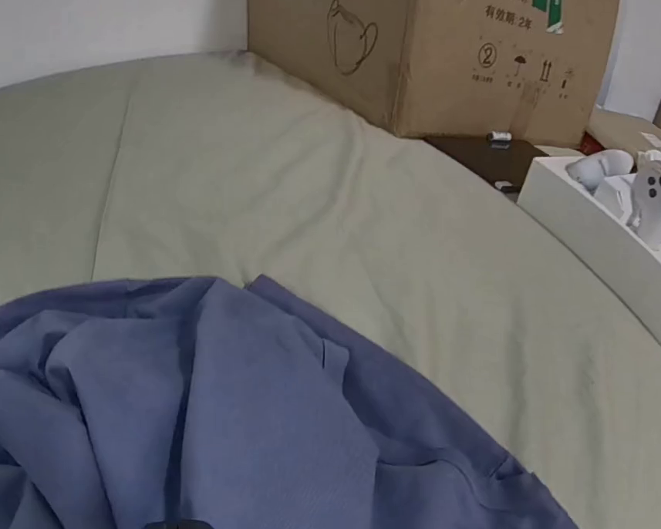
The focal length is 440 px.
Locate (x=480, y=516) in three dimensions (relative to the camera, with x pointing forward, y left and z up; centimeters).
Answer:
(20.1, -8.8, -12.2)

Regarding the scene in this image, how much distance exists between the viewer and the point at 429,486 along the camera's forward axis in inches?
7.96

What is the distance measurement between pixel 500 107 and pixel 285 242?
0.53 metres

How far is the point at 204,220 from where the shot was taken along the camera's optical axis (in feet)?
1.24

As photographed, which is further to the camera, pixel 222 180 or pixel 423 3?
pixel 423 3

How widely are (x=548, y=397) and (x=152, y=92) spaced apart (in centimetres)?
69.5

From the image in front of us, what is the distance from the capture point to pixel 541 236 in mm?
487

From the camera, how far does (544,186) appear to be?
1.646ft

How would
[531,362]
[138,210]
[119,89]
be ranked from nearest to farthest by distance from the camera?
[531,362] → [138,210] → [119,89]

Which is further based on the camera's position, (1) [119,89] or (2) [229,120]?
(1) [119,89]

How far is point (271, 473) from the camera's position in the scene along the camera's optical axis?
176 millimetres

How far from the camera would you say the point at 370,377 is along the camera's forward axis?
25.3cm

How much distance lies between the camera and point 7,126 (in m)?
0.53

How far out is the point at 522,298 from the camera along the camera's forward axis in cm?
38.1

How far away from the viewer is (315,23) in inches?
29.34

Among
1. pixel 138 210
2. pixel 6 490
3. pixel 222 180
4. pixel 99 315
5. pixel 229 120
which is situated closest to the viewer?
pixel 6 490

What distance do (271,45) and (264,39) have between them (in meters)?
0.04

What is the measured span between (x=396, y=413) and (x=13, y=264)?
313 millimetres

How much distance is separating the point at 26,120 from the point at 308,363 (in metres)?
0.62

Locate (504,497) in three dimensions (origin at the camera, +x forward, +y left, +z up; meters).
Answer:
(0.215, -0.106, -0.119)

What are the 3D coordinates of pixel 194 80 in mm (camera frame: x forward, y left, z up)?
(741, 221, 343)

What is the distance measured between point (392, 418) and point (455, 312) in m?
0.13

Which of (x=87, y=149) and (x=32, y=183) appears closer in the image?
(x=32, y=183)
